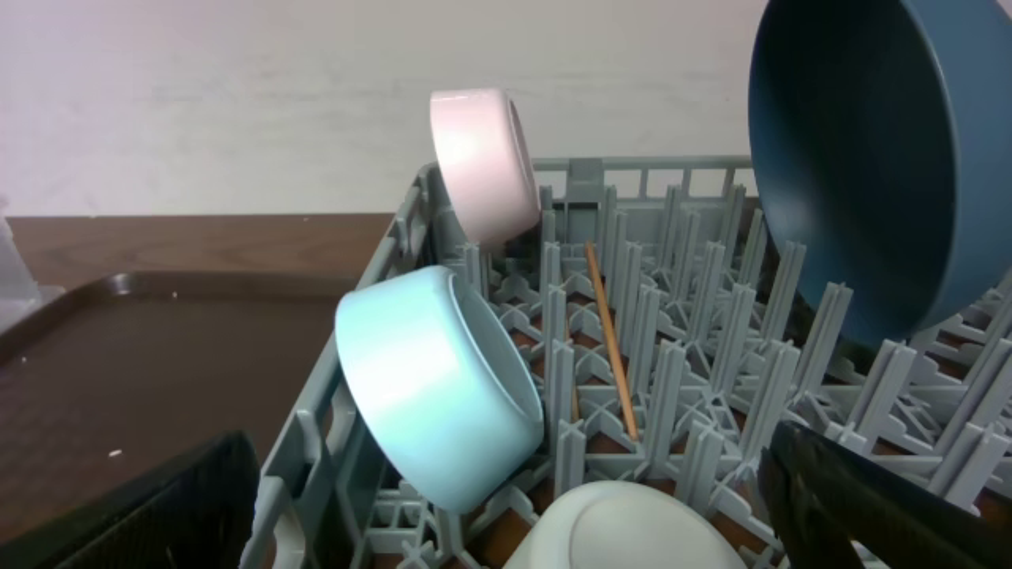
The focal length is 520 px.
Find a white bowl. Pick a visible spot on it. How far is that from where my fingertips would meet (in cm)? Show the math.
Where the fingertips would meet: pixel (500, 470), depth ≈ 9.5 cm
White bowl: pixel (483, 158), depth ≈ 31.8 cm
Forward = object depth − fingertip depth = 31.8 − 9.5 = 22.3 cm
Right of the fingertips ≈ -1.1 cm
Down from the fingertips ≈ -11.1 cm
Distance = √(forward² + right² + down²) = √(22.3² + (-1.1)² + (-11.1)²) = 24.9 cm
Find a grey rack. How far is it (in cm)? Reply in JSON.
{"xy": [696, 397], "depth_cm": 32.4}
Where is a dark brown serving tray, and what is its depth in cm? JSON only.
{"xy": [95, 339], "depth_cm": 41.4}
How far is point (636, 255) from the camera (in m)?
0.344
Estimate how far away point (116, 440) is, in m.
0.318
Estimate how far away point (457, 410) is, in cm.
20.2
